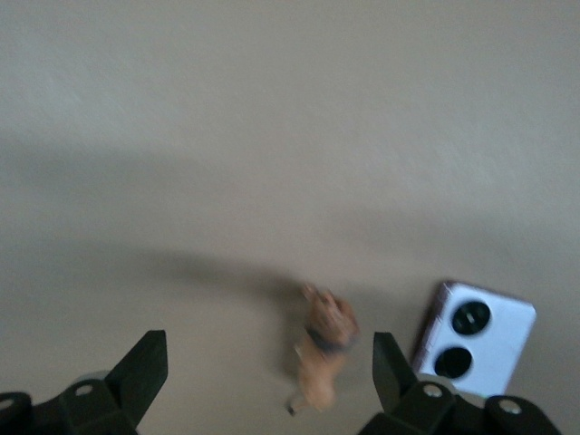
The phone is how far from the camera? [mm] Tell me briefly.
Around 275 millimetres.

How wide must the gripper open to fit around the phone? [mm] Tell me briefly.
Maybe 80 millimetres.

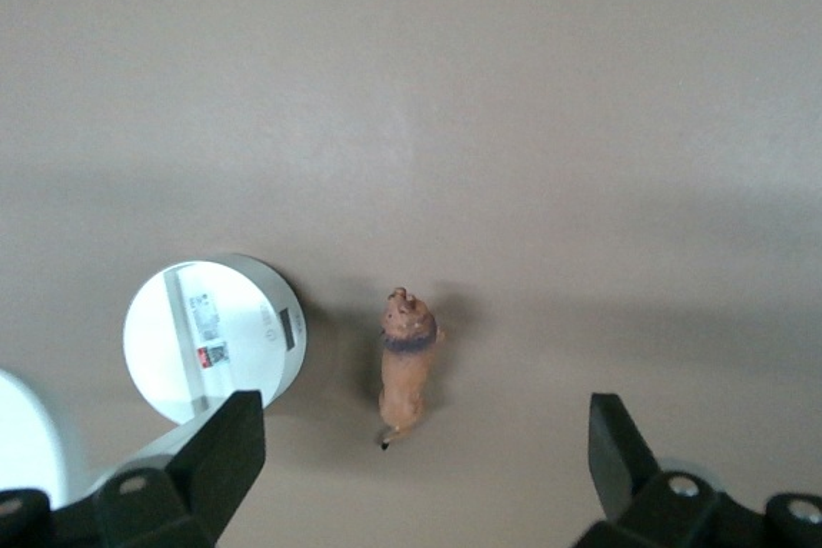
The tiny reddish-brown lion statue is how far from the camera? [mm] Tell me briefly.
Around 331 millimetres.

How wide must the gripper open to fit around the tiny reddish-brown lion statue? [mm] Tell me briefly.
Maybe 32 millimetres.

